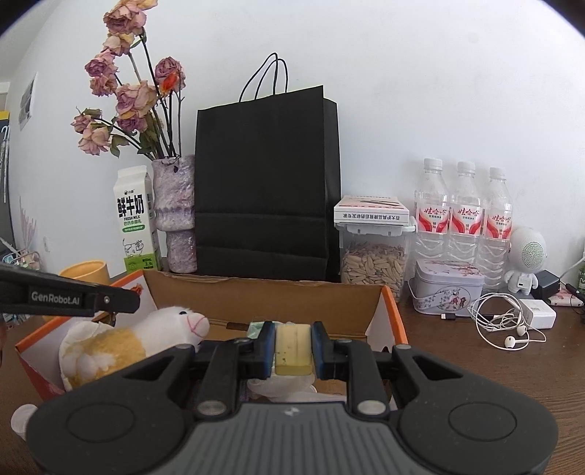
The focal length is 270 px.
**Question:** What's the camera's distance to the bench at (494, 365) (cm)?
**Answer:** The camera is 23.2 cm from the bench at (494, 365).

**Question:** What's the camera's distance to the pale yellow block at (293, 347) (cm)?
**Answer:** The camera is 12.2 cm from the pale yellow block at (293, 347).

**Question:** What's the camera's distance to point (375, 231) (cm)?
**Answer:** The camera is 35.6 cm from point (375, 231).

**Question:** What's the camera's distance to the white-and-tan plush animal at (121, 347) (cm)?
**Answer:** The camera is 14.7 cm from the white-and-tan plush animal at (121, 347).

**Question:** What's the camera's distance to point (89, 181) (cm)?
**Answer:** The camera is 76.7 cm from point (89, 181).

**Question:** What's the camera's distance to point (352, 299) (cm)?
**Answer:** The camera is 30.0 cm from point (352, 299).

